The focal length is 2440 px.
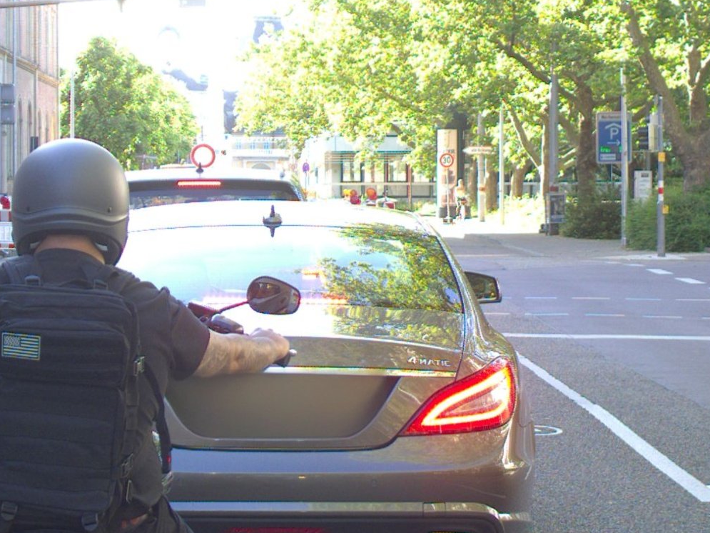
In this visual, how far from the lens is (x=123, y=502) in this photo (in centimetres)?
497

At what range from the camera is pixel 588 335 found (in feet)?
82.6

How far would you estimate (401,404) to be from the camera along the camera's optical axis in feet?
26.5

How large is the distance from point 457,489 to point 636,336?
17230 millimetres

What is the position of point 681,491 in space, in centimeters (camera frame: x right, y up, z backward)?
(165, -113, -1241)

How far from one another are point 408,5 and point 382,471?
69690mm

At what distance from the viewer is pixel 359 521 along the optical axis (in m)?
7.86

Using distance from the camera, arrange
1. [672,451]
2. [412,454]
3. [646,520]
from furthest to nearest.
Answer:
[672,451] > [646,520] > [412,454]

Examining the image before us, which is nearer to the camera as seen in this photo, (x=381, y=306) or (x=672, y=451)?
(x=381, y=306)

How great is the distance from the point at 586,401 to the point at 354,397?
930 centimetres

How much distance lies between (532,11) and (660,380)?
51163 mm

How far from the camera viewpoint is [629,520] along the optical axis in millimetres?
11226

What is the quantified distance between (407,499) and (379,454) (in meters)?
0.17

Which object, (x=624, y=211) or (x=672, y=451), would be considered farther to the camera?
(x=624, y=211)

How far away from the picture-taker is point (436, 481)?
317 inches

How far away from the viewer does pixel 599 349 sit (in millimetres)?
22971

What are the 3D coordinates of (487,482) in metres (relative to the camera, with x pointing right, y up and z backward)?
(0.43, -0.70, -7.97)

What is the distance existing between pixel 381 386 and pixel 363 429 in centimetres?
15

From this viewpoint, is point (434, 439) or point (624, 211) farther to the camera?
point (624, 211)

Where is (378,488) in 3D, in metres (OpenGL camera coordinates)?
(0.07, -0.71, -7.88)

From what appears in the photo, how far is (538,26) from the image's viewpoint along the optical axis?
69.7 m

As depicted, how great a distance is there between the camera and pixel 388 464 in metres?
7.95

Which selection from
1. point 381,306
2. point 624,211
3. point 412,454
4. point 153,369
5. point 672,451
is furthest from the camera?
point 624,211
